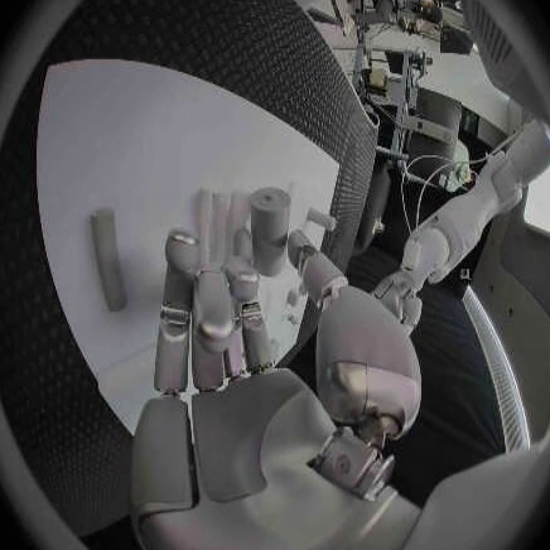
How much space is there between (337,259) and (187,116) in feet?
1.688

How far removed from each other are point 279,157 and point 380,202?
1492 mm

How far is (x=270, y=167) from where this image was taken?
16.4 cm

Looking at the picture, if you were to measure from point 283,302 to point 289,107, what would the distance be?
235mm

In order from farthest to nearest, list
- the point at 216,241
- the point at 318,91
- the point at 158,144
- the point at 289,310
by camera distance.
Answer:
1. the point at 289,310
2. the point at 318,91
3. the point at 216,241
4. the point at 158,144

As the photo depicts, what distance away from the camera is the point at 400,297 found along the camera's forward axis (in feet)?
1.014

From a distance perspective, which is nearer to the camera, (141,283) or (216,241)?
(141,283)

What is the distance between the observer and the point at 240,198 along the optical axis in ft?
0.491

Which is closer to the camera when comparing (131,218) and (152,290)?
(131,218)

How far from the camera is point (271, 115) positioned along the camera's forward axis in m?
0.139

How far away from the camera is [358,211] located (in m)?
0.570

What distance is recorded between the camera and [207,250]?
141 millimetres

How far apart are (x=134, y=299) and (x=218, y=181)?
10.1 centimetres

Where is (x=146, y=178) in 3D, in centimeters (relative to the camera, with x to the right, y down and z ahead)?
(-8.2, -4.9, 8.4)

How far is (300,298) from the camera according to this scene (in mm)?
364

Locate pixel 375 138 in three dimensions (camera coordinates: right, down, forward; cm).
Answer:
(33.9, -37.2, 44.2)

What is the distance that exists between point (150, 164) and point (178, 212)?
0.115 feet

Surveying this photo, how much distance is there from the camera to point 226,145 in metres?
0.119

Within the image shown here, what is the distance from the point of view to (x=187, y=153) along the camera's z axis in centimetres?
9.8

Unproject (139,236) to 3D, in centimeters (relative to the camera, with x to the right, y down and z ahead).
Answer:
(-9.2, -2.1, 9.2)

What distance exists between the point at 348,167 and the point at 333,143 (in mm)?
114

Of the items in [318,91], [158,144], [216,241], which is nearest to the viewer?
[158,144]

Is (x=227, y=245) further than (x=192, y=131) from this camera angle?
Yes
